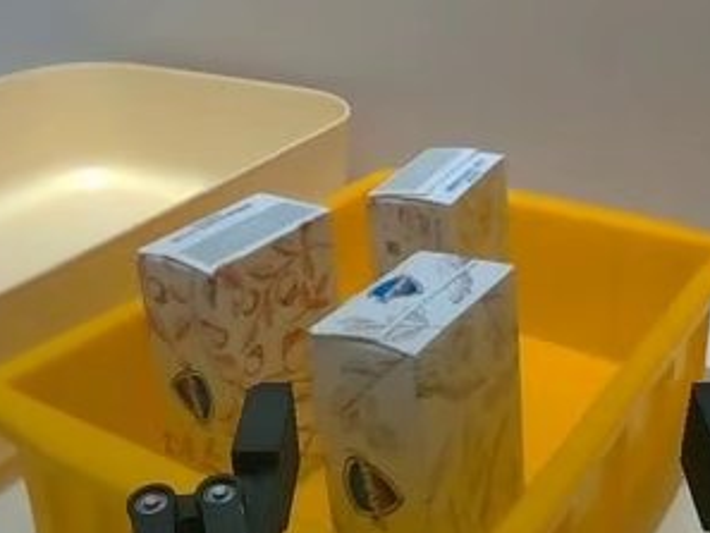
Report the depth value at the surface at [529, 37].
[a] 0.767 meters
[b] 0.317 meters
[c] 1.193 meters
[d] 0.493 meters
[d]
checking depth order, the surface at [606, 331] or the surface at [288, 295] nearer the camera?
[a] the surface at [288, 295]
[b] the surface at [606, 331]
[a]
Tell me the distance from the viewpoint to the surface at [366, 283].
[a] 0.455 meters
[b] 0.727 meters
[a]
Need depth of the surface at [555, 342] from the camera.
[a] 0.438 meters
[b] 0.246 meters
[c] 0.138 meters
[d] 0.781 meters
[a]
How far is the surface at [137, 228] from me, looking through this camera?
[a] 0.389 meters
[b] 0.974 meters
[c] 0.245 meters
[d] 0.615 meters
[a]
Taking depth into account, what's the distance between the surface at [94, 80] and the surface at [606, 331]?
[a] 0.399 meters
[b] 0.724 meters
[a]
